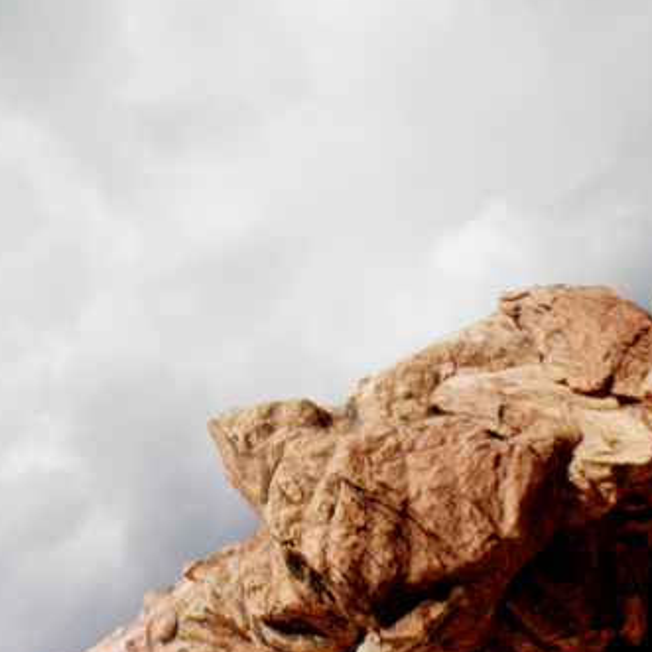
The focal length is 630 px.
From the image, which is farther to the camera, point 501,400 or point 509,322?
point 509,322

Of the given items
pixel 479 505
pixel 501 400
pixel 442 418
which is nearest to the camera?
pixel 479 505

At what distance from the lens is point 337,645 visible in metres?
73.8

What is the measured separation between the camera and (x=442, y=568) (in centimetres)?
5097

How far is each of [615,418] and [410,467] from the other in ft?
62.2

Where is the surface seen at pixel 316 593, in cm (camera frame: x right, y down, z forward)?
(-114, 2168, 5602)

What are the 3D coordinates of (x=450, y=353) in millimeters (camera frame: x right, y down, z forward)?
(12772, 2459, 68980)

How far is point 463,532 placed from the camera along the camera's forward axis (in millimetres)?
50730

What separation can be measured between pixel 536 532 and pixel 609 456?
9.24m

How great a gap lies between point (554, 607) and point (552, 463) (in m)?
12.1

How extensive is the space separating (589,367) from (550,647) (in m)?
22.8

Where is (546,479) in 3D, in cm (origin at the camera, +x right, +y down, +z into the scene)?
(1722, 1173, 5423)

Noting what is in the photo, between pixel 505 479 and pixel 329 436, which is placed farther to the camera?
pixel 329 436

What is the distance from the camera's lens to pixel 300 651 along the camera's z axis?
2846 inches

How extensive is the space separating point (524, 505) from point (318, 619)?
31.1 metres

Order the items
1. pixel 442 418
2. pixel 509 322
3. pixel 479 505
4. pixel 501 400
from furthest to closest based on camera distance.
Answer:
pixel 509 322
pixel 501 400
pixel 442 418
pixel 479 505

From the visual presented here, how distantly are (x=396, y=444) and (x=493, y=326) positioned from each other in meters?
26.7

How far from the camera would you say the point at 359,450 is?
5368 centimetres

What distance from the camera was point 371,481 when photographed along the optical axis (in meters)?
52.5

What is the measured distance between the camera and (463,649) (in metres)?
57.8

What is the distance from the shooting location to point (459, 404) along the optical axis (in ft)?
197

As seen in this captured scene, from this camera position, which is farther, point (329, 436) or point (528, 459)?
point (329, 436)

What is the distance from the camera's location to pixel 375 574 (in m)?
51.3
